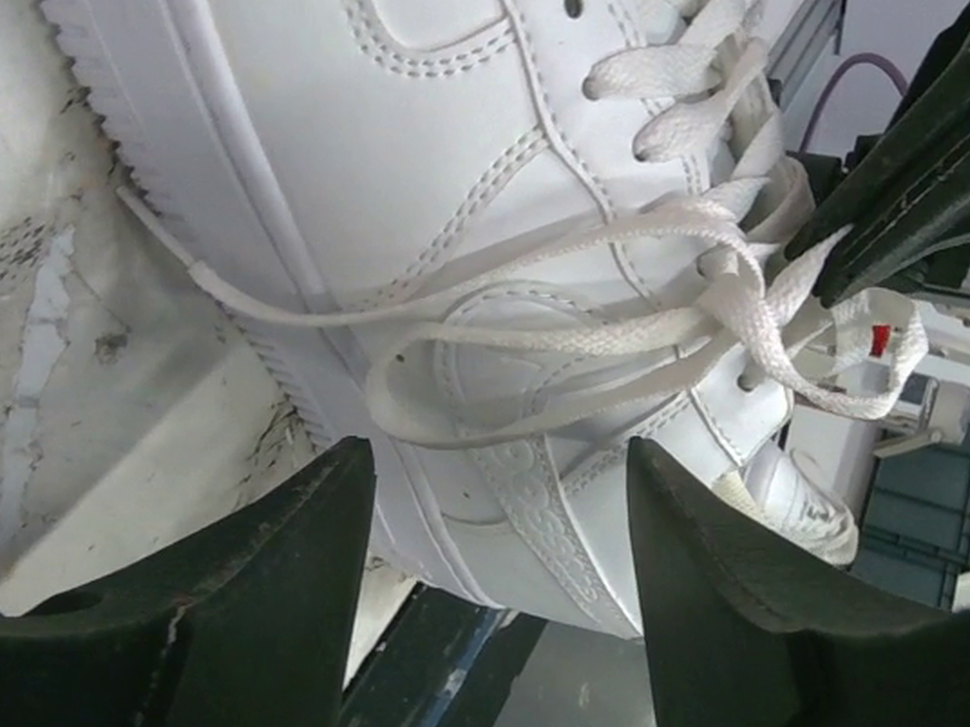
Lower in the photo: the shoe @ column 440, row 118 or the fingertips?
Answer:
The fingertips.
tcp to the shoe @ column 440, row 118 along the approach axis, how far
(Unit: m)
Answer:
0.025
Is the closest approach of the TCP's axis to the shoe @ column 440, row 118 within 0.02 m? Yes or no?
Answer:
No.
